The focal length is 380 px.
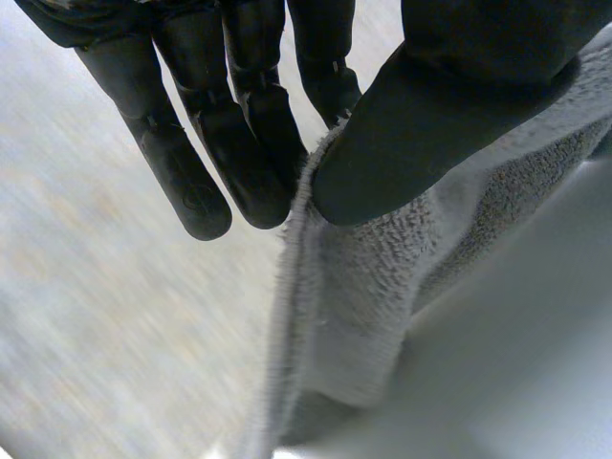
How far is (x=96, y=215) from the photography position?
584 mm

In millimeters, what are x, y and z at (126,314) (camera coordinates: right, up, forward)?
(-280, -127, 581)

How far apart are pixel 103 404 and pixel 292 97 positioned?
588mm

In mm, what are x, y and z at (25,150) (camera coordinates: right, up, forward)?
(-432, 126, 571)

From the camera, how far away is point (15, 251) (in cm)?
55.6

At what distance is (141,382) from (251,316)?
7.59 inches

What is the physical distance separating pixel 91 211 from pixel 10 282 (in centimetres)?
15.1

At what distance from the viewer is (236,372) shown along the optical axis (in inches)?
23.92

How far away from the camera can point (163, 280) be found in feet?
1.958

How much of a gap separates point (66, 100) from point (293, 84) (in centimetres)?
37.2

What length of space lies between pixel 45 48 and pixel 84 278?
14.64 inches

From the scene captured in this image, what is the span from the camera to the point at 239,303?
0.620 metres

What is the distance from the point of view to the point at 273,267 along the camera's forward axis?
25.16 inches

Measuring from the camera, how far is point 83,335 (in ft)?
1.853

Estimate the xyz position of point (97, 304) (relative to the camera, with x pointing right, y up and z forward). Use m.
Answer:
(-0.322, -0.111, 0.573)

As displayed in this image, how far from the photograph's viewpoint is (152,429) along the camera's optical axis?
57.2cm

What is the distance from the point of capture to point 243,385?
608 millimetres

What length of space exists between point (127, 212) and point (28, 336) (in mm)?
228
